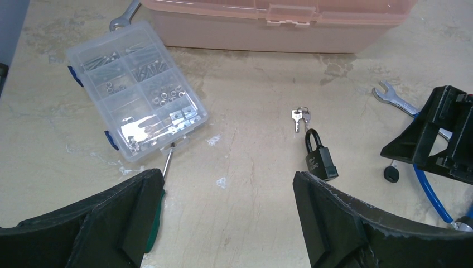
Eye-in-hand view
The black padlock would fall on which page of a book spread, right or left, if the image is printed as-is?

Right.

Plotting raw top-origin pixel (x, y) centers on a standard y-up chart, which point sits nearer the chart's bottom, the key seen at (296, 113) or the black padlock?

The key.

If you counted objects on each side of the photo's vertical midline, which side's count, right or left, would include the black padlock?

Right.

